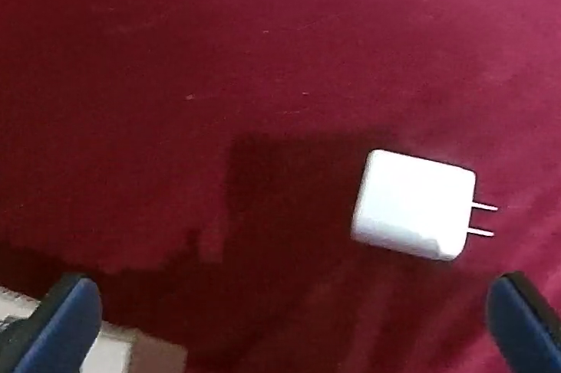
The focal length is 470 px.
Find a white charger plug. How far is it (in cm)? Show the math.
Position in the image: (414, 204)
Opposite edges: (358, 193), (470, 218)
Size in pixels = √((470 - 358)² + (218 - 193)²) = 115 px
Actual size ≈ 5.3 cm
Distance from the camera = focal length × actual size / size in pixels = 470 × 5.3 / 115 = 21.7 cm
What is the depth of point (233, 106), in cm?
26.5
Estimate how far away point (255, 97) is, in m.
0.267
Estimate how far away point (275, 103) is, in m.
0.264
